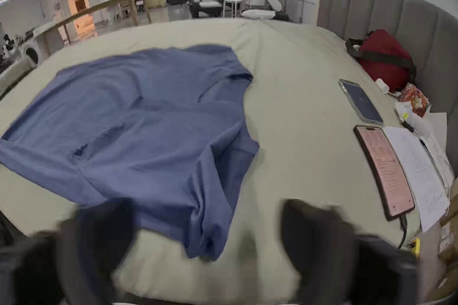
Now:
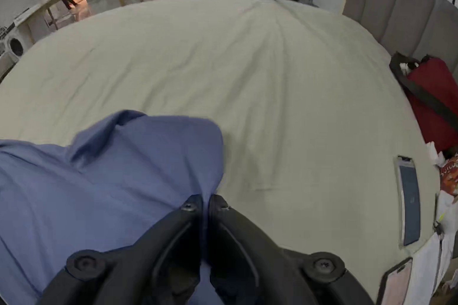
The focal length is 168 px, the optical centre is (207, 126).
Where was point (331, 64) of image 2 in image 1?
[291, 47]
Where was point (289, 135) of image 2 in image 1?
[260, 66]
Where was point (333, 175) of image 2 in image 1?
[287, 78]
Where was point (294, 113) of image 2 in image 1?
[263, 60]
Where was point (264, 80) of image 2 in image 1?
[247, 51]
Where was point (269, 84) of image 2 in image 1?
[250, 52]
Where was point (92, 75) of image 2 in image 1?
[142, 53]
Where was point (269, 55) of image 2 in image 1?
[251, 43]
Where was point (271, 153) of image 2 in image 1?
[251, 70]
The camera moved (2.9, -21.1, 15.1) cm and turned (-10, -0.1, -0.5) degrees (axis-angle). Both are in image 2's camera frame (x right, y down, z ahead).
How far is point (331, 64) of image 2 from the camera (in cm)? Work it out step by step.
Match in image 1: (291, 47)
Lens distortion: too large to triangulate
Depth by eye ~ 26.8 cm
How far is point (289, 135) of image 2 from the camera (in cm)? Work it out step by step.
Match in image 1: (260, 66)
Lens distortion: too large to triangulate
Depth by eye ~ 18.3 cm
